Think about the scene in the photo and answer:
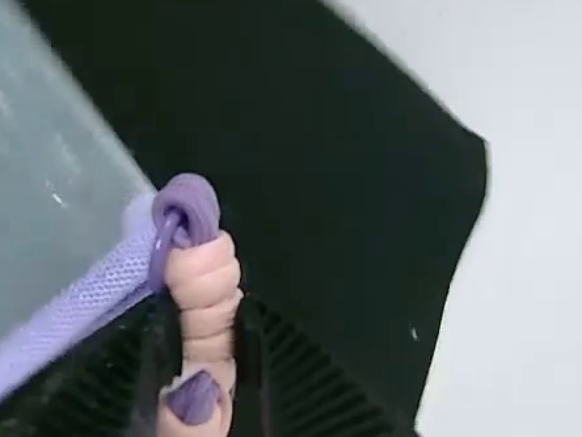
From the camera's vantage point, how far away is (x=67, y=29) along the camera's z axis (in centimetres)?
26.9

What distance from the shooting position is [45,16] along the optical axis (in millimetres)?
265

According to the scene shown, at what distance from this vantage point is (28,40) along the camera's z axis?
0.263 meters

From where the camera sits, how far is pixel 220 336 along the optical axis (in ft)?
0.452

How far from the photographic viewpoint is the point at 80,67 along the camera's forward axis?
10.62 inches

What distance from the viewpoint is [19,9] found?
261 millimetres

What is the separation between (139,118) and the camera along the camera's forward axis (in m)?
0.278

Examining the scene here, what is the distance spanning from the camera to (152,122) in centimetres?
28.0
